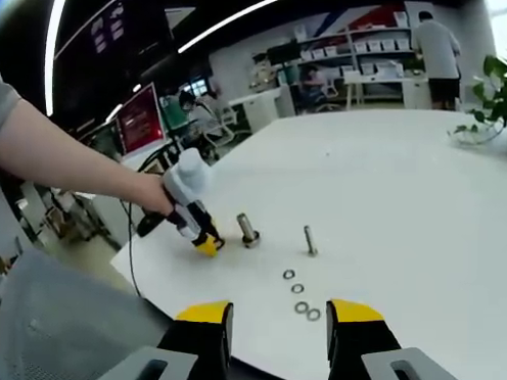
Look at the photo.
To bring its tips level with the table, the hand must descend 15.1 centimetres.
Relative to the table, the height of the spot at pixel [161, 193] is 16.2 centimetres.
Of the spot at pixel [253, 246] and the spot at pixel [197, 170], the spot at pixel [197, 170] is higher.
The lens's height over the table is 26.7 centimetres.
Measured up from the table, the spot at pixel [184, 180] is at 16.9 centimetres.
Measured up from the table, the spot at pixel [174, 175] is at 18.1 centimetres.
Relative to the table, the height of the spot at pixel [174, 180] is 17.4 centimetres.
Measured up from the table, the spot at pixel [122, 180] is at 21.3 centimetres.
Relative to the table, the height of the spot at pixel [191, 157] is 19.5 centimetres.
